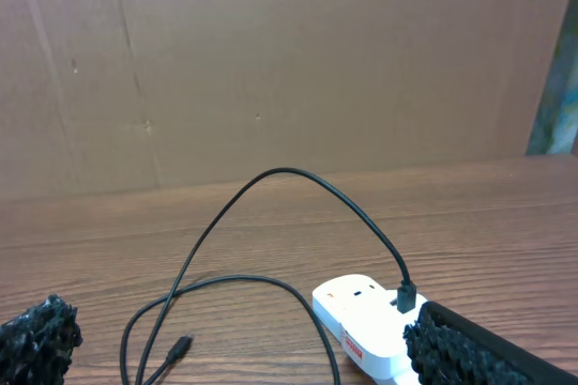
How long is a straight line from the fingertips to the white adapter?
218 mm

